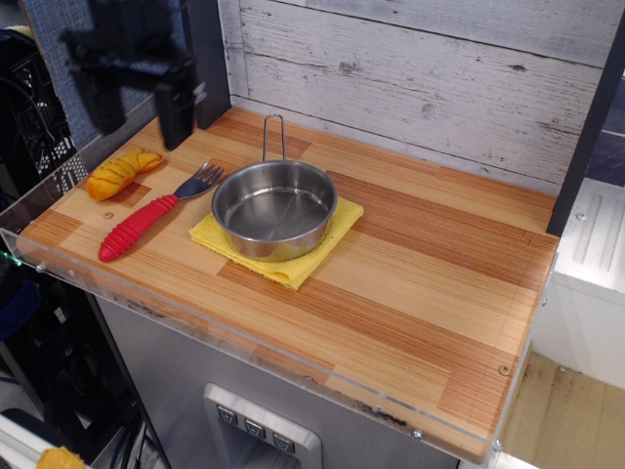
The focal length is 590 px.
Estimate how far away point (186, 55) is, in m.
0.367
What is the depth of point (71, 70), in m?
0.390
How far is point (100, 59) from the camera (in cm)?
40.1
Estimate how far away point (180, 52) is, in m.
0.370
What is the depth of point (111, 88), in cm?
41.4
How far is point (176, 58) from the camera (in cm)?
36.4
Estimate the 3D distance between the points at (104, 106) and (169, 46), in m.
0.071
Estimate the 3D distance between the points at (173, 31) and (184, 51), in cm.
3.3
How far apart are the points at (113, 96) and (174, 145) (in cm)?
6.4
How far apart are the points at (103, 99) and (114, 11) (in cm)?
7.5
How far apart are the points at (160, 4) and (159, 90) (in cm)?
5.6
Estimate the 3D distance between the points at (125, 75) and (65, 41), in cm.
4.5
